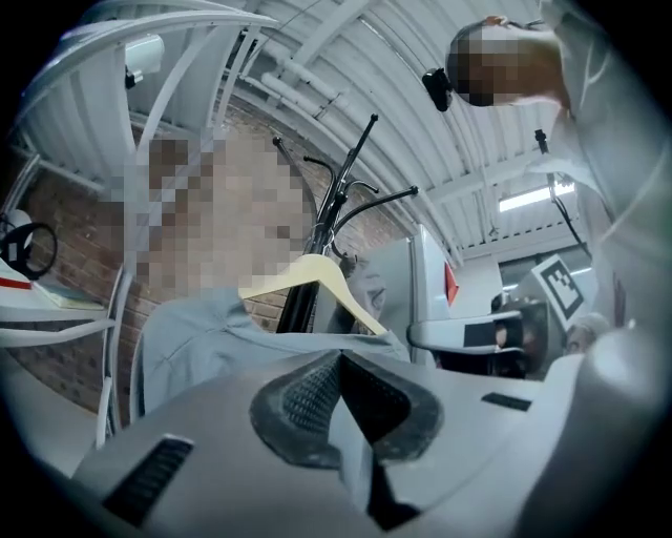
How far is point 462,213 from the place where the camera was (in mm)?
1938

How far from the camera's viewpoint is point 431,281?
447 mm

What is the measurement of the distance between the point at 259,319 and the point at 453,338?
0.750m

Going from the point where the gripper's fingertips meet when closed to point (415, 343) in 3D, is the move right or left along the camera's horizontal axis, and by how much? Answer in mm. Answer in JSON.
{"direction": "right", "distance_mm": 67}

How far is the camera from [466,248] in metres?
2.657

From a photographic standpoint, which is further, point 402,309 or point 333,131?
point 333,131

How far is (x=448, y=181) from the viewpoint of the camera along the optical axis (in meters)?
1.550

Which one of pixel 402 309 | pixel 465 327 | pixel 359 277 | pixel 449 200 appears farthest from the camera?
pixel 449 200

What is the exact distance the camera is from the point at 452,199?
157.3cm

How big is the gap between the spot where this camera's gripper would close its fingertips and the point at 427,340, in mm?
82

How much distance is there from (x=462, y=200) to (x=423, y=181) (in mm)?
660

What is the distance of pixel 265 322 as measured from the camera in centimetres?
69.4

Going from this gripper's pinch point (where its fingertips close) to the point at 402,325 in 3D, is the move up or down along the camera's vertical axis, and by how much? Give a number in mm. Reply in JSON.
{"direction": "down", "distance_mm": 109}

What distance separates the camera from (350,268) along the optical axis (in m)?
0.411

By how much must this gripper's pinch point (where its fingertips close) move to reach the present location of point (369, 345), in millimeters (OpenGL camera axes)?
(48, -80, -152)

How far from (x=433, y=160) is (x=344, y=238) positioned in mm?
1396

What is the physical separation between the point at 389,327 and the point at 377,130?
1.737 m

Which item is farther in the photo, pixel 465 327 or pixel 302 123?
pixel 302 123

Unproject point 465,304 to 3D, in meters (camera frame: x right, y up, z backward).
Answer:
(2.462, -0.659, -2.529)

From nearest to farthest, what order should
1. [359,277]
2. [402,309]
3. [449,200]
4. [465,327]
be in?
[465,327]
[359,277]
[402,309]
[449,200]

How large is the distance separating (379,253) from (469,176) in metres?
1.897

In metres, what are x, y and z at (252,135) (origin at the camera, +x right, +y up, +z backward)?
(-0.550, 0.875, -0.768)

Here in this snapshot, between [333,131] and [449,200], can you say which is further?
[449,200]

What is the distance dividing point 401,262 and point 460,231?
8.757ft

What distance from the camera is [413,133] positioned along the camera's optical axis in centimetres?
117.6

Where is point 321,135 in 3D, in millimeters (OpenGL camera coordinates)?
(-131, 1127, -1084)

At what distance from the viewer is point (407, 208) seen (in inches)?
65.00
